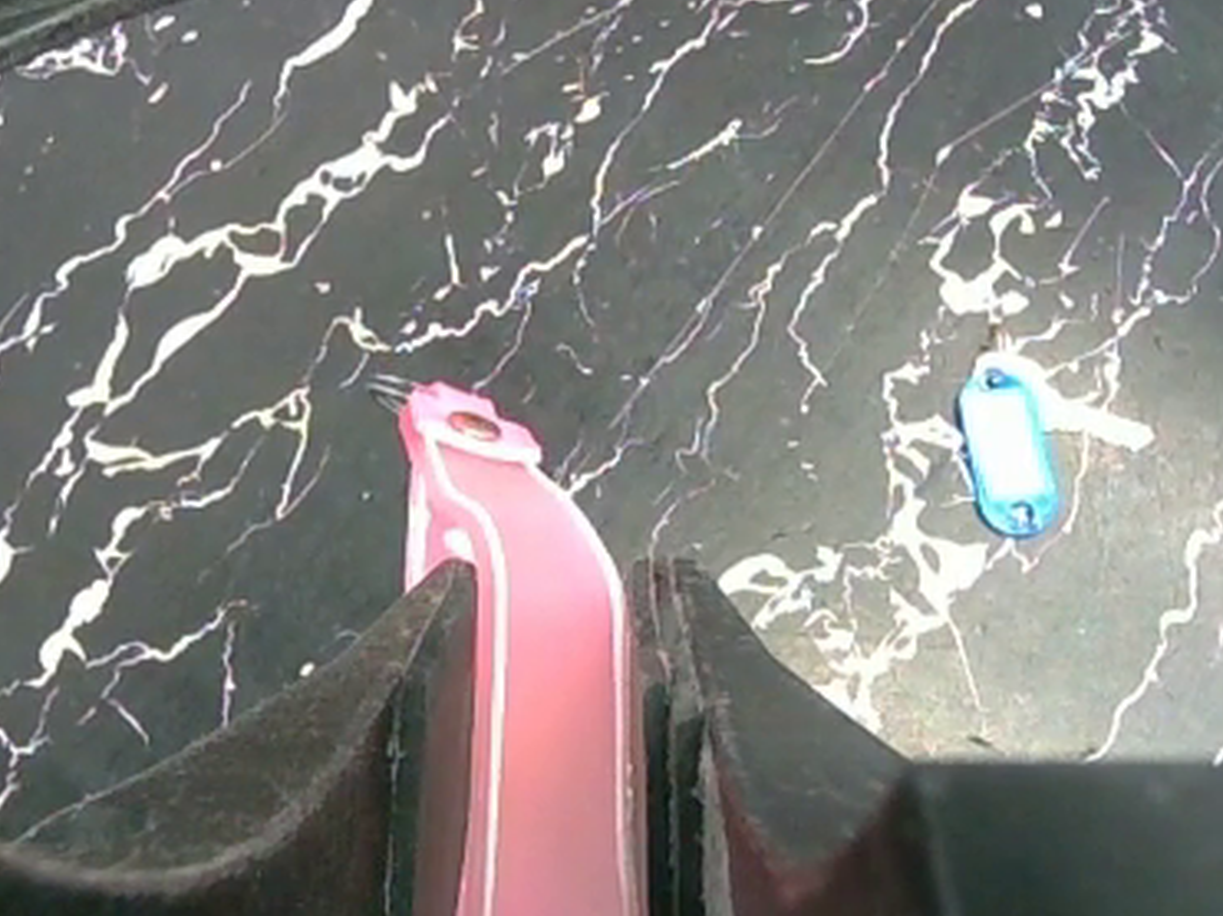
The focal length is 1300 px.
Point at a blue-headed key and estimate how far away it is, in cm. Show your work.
Position in the image: (1007, 446)
Edge pixels: (1000, 352), (1018, 539)
Size in the image = sqrt((1018 - 1000)**2 + (539 - 352)**2) = 188 px
True size ~ 5.5 cm
Depth = focal length * true size / size in the image = 1300 * 5.5 / 188 = 38.0 cm
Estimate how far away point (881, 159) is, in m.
0.40
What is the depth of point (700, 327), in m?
0.39
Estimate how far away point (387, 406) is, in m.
0.39
